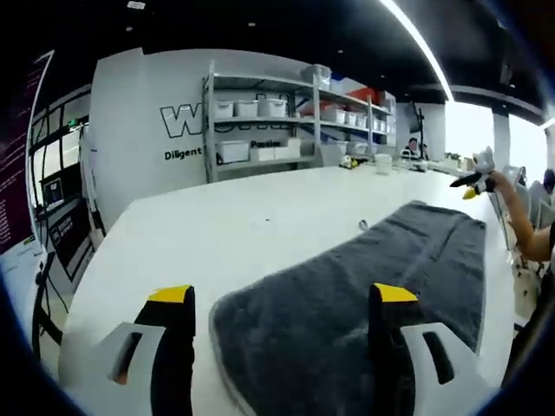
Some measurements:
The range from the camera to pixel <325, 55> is 8.1 ft.
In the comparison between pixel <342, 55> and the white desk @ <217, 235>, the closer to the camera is the white desk @ <217, 235>.
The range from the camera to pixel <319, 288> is 0.7 ft.
